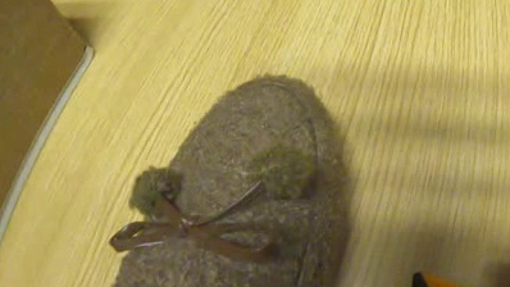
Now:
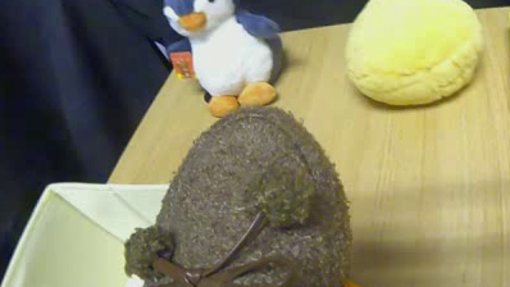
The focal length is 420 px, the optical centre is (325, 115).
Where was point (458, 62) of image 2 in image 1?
out of view
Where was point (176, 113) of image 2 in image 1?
out of view
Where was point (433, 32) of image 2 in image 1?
out of view
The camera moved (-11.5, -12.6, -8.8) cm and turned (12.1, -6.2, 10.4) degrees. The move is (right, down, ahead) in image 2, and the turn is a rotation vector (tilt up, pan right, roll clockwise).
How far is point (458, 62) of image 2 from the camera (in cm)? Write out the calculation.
In image 1: out of view, so can't triangulate
Depth ≈ 45.0 cm
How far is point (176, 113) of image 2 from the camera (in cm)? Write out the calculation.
In image 1: out of view, so can't triangulate
Depth ≈ 65.3 cm
